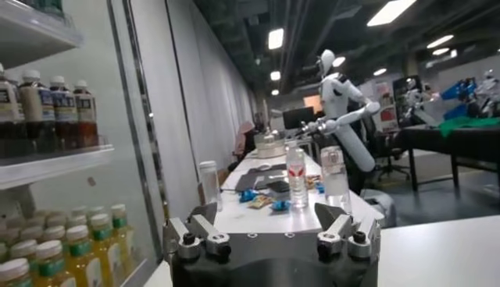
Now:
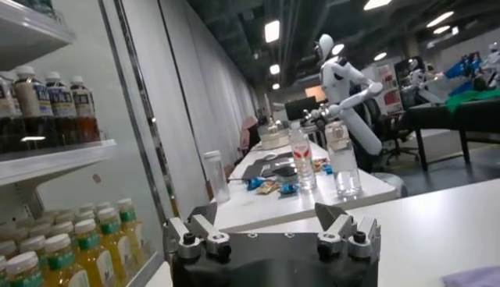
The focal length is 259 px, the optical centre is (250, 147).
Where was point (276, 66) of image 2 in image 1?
[277, 73]
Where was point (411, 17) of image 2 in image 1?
[412, 37]
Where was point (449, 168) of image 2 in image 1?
[438, 189]
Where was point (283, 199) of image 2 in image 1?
[275, 216]
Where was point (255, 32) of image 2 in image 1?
[259, 38]
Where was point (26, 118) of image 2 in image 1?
[29, 122]
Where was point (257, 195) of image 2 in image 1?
[249, 208]
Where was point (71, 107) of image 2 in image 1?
[73, 111]
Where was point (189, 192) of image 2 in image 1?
[182, 197]
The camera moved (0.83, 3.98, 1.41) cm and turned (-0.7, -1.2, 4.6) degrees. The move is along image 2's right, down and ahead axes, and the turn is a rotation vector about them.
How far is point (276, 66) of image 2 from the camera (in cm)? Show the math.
Match in image 1: (277, 73)
Lens distortion: small
With the camera's turn undone = (277, 73) rotated by (0.7, 1.2, -4.6) degrees = (276, 67)
Parallax in y = 67 - 66 = 1 px, too small to triangulate
Depth by eye ≈ 646.3 cm
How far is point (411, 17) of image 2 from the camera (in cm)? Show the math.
Match in image 1: (412, 37)
Lens distortion: small
With the camera's turn undone = (412, 37) rotated by (0.7, 1.2, -4.6) degrees = (411, 19)
Parallax in y = 19 - 17 = 2 px, too small to triangulate
Depth by eye ≈ 635.2 cm
